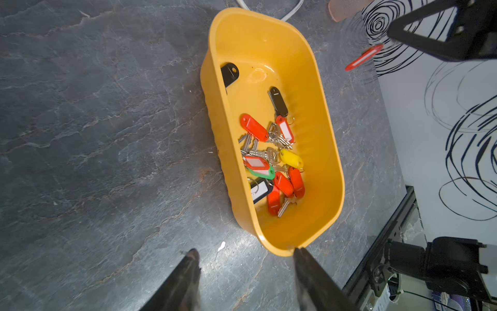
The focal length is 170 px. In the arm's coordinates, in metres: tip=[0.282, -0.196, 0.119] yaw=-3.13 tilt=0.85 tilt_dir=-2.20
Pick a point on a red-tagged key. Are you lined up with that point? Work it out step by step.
Red-tagged key: at (256, 130)
Where the gripper would land if it went straight down: (188, 223)
Offset right in the picture ≈ 0.084 m
Offset up in the picture ≈ 0.110 m
Picture right, in the arm's axes = (cos(yaw), sin(yaw)) = (cos(-3.13), sin(-3.13)) = (-1.000, -0.012)
Picture up, in the arm's axes = (-sin(yaw), cos(yaw)) = (0.012, -1.000)
Move = offset right × picture right + offset up × picture up = 0.084 × (-1.000, -0.012) + 0.110 × (0.012, -1.000) = (-0.083, -0.111) m
New position = tip + move = (0.282, -0.196) + (-0.083, -0.111) = (0.199, -0.307) m
Length of the move = √((-0.083)² + (-0.111)²) = 0.139 m
Lined up (within 0.02 m)? 0.139 ≥ 0.02, so no
